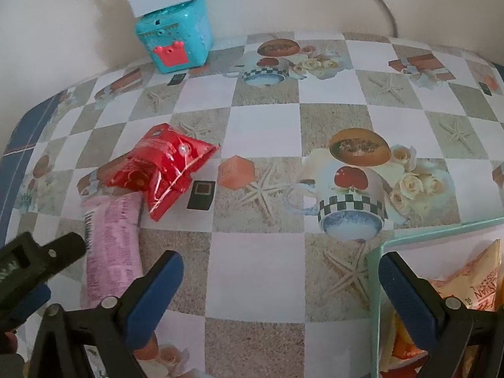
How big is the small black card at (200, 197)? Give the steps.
True span ≈ 2.4 cm
Edge pixels: (198, 210), (204, 180)
Span in the image = √((204 − 198)² + (210 − 180)²) = 31 px
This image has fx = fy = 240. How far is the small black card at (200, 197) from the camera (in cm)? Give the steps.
Depth = focal length × true span / span in the image = 240 × 2.4 / 31 = 18.6 cm
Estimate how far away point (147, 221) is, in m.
0.170
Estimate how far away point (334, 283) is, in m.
0.141
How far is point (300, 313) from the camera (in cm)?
13.3
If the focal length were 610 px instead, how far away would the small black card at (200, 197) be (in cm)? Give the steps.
Depth = focal length × true span / span in the image = 610 × 2.4 / 31 = 47.2 cm
